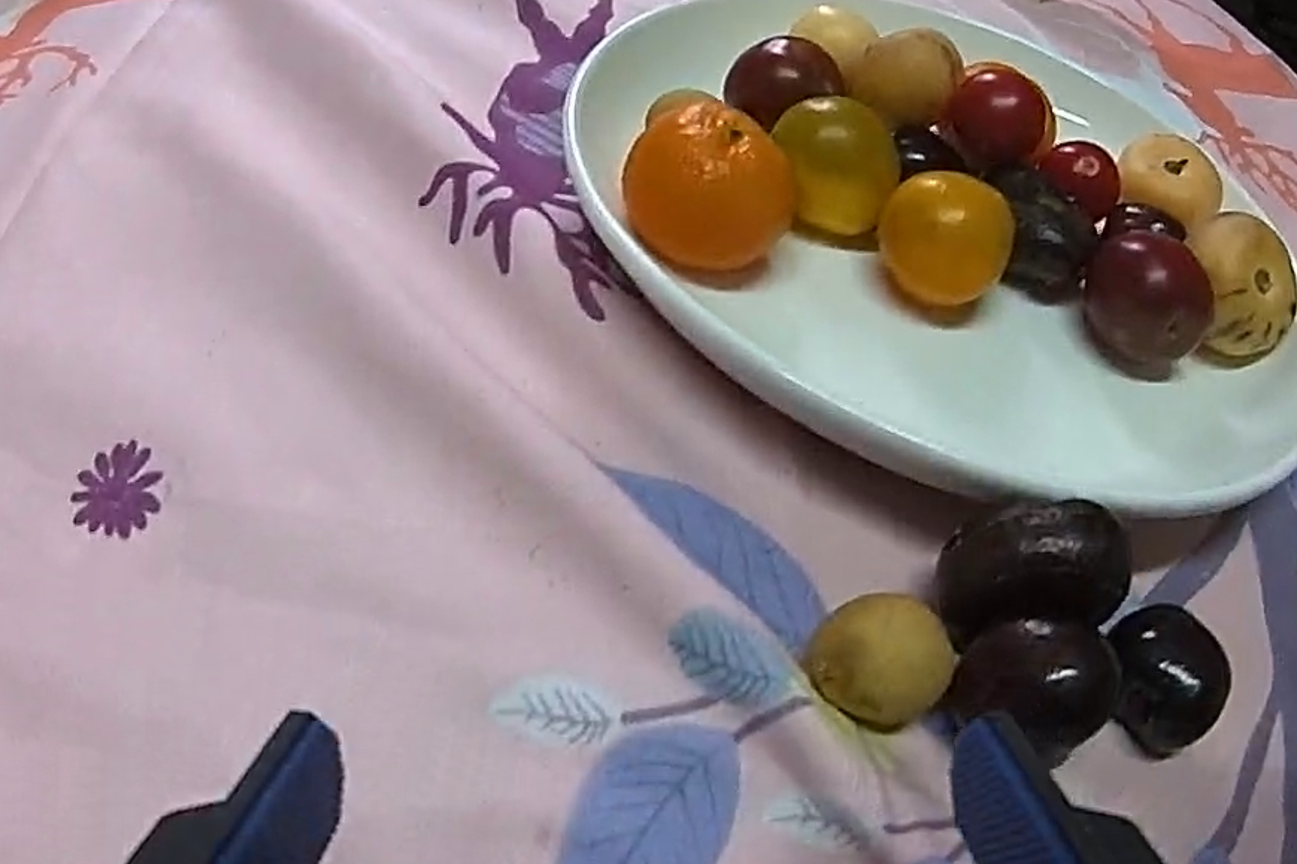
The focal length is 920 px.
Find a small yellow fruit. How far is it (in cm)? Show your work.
Position in the image: (879, 661)
Endpoints: (836, 707), (931, 612)
Size in the image = √((931 - 836)² + (707 - 612)²) = 134 px
Physical size ≈ 2.6 cm
Depth = focal length × physical size / size in the image = 920 × 2.6 / 134 = 17.9 cm
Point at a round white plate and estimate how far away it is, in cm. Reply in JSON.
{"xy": [1003, 399], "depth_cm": 23.7}
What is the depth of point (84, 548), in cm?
18.2
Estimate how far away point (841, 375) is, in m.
0.23
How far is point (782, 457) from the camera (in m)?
0.21
